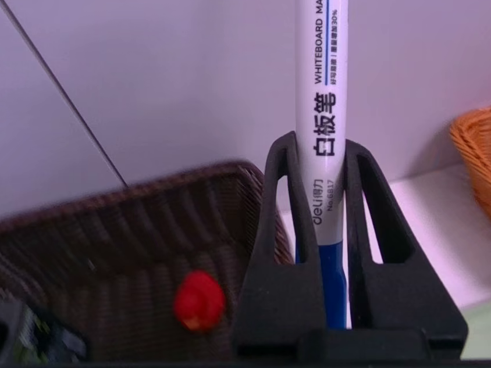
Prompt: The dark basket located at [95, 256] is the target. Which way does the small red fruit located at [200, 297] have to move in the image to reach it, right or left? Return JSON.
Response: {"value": "left"}

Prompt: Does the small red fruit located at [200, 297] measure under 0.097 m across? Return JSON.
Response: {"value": true}

